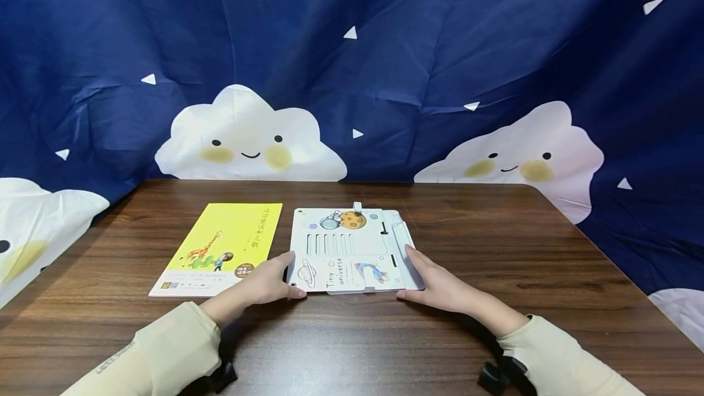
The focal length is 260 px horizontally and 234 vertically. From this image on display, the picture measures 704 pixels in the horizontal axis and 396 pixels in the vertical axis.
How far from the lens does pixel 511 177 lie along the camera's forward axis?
0.672 metres

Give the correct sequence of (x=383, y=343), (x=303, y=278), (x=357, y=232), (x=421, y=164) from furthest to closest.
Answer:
1. (x=421, y=164)
2. (x=357, y=232)
3. (x=303, y=278)
4. (x=383, y=343)

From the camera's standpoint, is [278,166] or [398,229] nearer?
[398,229]

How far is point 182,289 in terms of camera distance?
1.397 ft

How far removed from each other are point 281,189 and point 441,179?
414 millimetres

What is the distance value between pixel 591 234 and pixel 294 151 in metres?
0.654

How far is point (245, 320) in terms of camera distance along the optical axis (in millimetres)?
389

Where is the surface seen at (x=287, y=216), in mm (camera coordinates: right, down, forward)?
(-126, 46, 572)

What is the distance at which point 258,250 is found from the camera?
1.622 feet

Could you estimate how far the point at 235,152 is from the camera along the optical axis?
647 mm

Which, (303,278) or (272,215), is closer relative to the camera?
(303,278)

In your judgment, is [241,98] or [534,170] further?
[534,170]

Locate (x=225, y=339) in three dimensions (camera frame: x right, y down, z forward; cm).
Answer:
(-16.6, 21.7, 36.2)

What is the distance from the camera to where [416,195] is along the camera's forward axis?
2.118ft

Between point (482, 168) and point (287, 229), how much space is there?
19.55 inches

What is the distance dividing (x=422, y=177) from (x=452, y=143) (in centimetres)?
15.0

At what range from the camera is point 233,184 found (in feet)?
2.241

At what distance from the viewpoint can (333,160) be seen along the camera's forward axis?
0.617m

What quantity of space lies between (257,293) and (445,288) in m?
0.252

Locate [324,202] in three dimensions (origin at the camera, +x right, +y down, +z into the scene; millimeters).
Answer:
(-49, 13, 608)

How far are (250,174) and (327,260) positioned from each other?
1.177 ft

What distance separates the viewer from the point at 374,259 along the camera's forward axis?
1.545 ft

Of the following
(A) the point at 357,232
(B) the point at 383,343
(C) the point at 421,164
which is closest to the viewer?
(B) the point at 383,343
